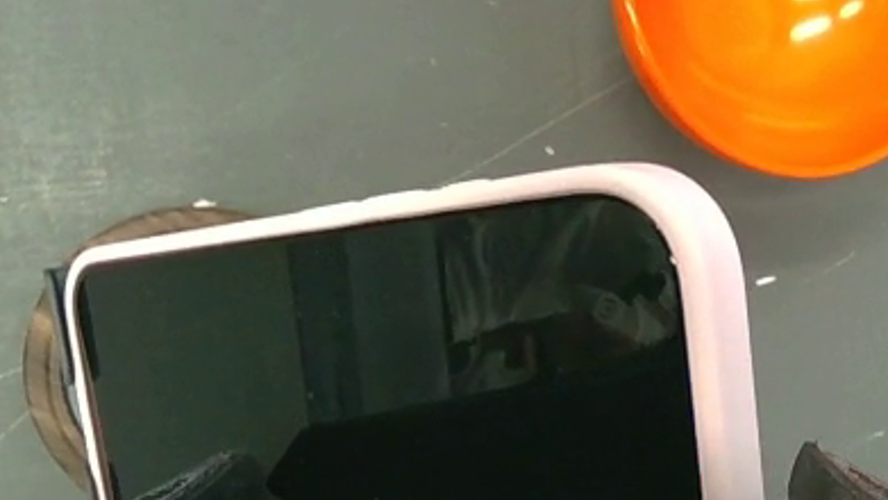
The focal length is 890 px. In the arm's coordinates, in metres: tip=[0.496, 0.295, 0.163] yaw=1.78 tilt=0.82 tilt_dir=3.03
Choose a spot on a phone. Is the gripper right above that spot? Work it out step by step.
Phone: at (482, 380)
Where the gripper would land: (527, 473)
Gap right in the picture ≈ -0.015 m
Gap up in the picture ≈ 0.020 m
Picture right, in the arm's axes = (cos(yaw), sin(yaw)) = (cos(1.78), sin(1.78)) = (-0.208, 0.978)
Picture up, in the arm's axes = (-sin(yaw), cos(yaw)) = (-0.978, -0.208)
Move = gap right × picture right + gap up × picture up = -0.015 × (-0.208, 0.978) + 0.020 × (-0.978, -0.208) = (-0.016, -0.019) m
Goal = tip + move = (0.496, 0.295) + (-0.016, -0.019) = (0.480, 0.276) m
Distance to move = √((-0.016)² + (-0.019)²) = 0.025 m
Lined up (within 0.02 m)? 0.025 ≥ 0.02, so no
